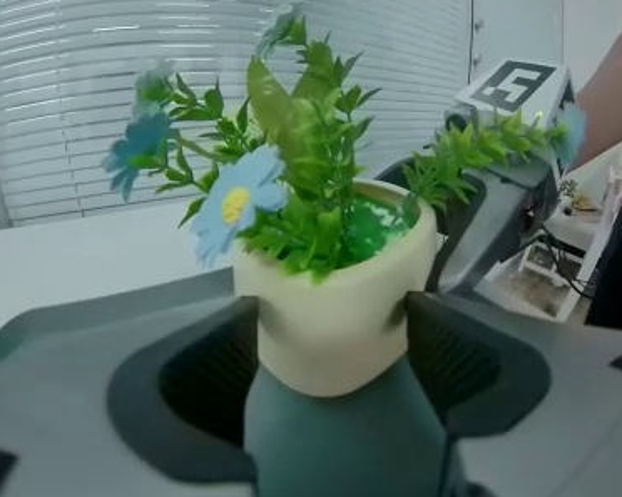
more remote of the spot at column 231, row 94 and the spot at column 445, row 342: The spot at column 231, row 94.
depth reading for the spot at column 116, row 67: 25.8 centimetres.
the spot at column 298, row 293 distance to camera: 8.9 centimetres.
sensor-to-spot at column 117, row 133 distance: 31.4 centimetres.
